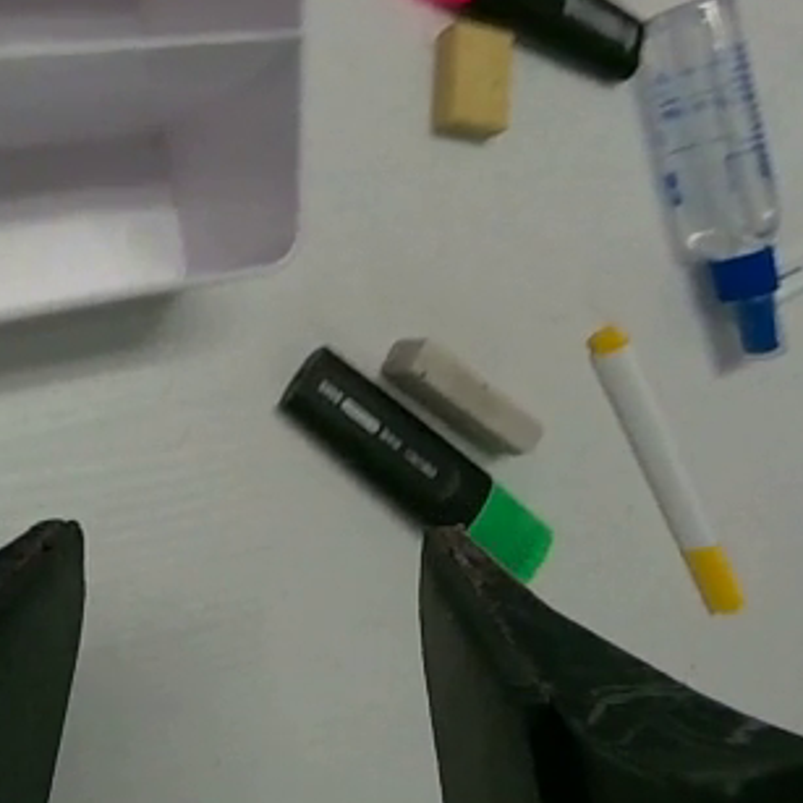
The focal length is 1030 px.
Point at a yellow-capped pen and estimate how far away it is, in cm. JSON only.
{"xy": [631, 396], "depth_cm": 36.9}
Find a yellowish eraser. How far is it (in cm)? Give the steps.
Pixel: (474, 53)
Edge pixels: (470, 137), (476, 24)
Size in pixels = sqrt((476 - 470)^2 + (137 - 24)^2) = 113 px
Physical size: about 3.6 cm
Distance = focal length * physical size / size in pixels = 1030 * 3.6 / 113 = 32.8 cm
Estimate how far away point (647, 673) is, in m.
0.09
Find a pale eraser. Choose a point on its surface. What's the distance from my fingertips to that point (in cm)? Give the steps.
Where the fingertips would meet: pixel (246, 547), depth: about 14.9 cm
Pale eraser: pixel (422, 367), depth: about 31.8 cm
Ahead = object depth - fingertip depth = 31.8 - 14.9 = 16.9 cm
Right of the fingertips: about 4.8 cm
Down from the fingertips: about -3.6 cm
Distance = sqrt(ahead^2 + right^2 + down^2) = sqrt(16.9^2 + 4.8^2 + (-3.6)^2) = 17.9 cm
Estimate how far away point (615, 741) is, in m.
0.07
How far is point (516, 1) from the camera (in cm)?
33.5
